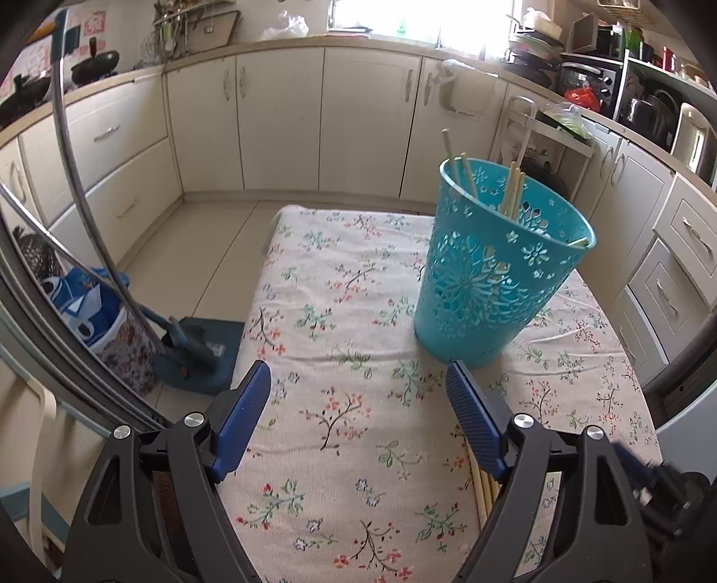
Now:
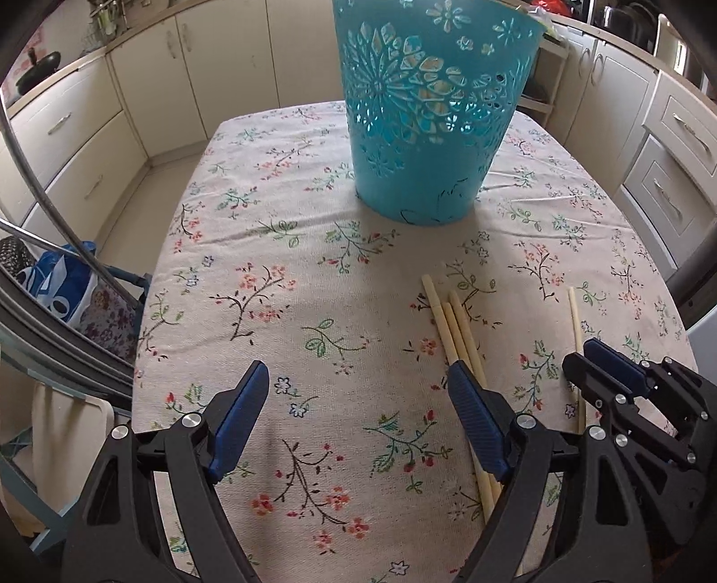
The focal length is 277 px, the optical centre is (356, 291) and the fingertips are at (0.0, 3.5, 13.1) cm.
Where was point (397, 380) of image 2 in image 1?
[437, 483]
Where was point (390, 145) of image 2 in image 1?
[459, 320]
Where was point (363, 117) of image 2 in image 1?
[444, 296]
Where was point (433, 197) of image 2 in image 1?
[478, 354]
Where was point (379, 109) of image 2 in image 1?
[460, 297]
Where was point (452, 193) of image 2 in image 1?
[491, 352]
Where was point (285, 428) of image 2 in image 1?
[362, 513]
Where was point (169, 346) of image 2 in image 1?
[262, 446]
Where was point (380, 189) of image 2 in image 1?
[439, 341]
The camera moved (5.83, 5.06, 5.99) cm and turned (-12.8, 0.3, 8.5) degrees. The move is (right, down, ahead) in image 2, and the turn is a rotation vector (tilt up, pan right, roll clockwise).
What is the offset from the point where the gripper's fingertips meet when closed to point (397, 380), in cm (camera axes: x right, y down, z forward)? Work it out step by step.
Same point in image 1: (437, 483)
Lens distortion: too large to triangulate
Depth ≈ 13.5 cm
Right of the camera ≈ 2.1 cm
Down from the camera ≈ 4.5 cm
Offset = (right, down, depth) - fingertips = (2.1, 4.5, 13.5) - (0.0, 3.5, 13.1) = (2.1, 1.0, 0.4) cm
Would closing now pinch that exact spot? maybe
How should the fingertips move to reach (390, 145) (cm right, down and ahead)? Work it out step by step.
Same point in image 1: (459, 320)
Lens distortion: too large to triangulate
Depth ≈ 14.4 cm
Right of the camera ≈ 2.0 cm
Down from the camera ≈ -8.5 cm
Offset = (right, down, depth) - fingertips = (2.0, -8.5, 14.4) - (0.0, 3.5, 13.1) = (2.0, -12.0, 1.3) cm
Would closing now pinch that exact spot? no
